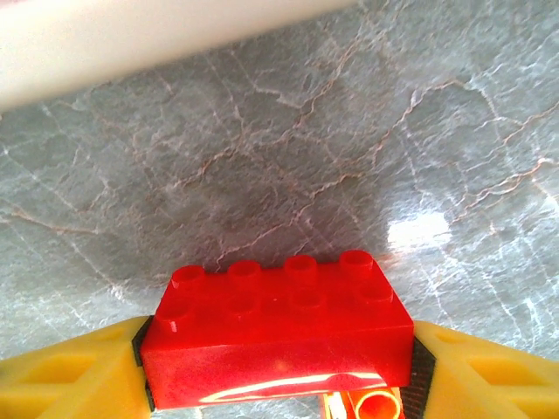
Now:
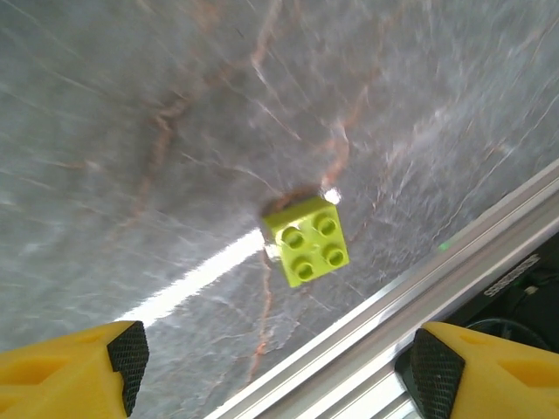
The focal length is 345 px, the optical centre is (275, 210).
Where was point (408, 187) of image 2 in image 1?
out of view
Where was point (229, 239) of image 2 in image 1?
out of view
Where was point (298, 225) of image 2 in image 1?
out of view
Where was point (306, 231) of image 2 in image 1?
out of view
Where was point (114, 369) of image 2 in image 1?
on the gripper
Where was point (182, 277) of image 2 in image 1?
out of view
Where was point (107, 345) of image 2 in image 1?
on the gripper
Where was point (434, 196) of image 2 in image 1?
out of view
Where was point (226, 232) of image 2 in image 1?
out of view
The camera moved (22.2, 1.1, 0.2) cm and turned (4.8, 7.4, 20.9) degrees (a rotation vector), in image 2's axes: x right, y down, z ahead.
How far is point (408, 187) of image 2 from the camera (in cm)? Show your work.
In image 1: out of view, so can't triangulate
Depth by eye ≈ 18.8 cm
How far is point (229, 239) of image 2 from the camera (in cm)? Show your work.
In image 1: out of view, so can't triangulate
Depth by eye ≈ 16.6 cm
